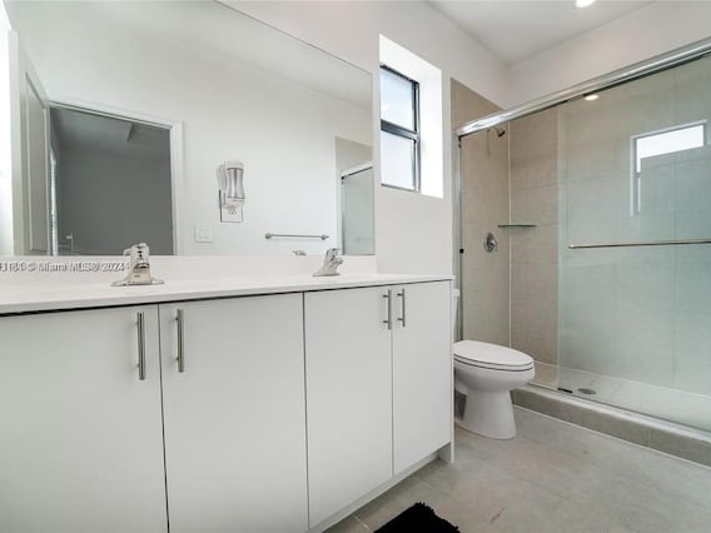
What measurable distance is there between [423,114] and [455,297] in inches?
55.0

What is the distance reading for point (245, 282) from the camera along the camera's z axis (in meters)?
1.20

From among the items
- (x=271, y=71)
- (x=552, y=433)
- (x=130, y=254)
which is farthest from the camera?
(x=552, y=433)

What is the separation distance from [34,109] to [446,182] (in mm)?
2034

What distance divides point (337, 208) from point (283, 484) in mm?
1189

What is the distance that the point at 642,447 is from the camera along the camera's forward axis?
159cm

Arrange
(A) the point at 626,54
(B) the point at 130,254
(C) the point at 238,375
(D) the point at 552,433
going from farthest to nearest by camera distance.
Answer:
(A) the point at 626,54, (D) the point at 552,433, (B) the point at 130,254, (C) the point at 238,375

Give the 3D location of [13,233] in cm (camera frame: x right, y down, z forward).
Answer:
(-98, -10, 98)

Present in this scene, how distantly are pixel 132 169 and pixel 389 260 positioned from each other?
49.5 inches

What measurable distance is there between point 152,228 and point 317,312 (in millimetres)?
675

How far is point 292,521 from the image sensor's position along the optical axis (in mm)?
1010

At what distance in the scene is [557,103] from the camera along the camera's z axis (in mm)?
2024

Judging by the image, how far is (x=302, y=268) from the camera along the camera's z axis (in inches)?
60.6

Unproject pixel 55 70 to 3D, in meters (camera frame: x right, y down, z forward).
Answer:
(-0.93, -0.61, 1.05)

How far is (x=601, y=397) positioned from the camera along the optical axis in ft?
6.33

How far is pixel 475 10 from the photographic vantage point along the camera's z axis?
2130 mm

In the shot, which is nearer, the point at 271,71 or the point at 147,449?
the point at 147,449

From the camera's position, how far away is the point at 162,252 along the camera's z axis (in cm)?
120

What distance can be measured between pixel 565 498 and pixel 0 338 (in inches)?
72.3

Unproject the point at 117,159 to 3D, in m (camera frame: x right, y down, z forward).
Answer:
(-0.81, -0.37, 1.14)

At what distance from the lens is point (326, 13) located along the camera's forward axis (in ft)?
5.33

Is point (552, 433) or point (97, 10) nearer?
point (97, 10)

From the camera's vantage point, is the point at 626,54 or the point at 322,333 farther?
the point at 626,54
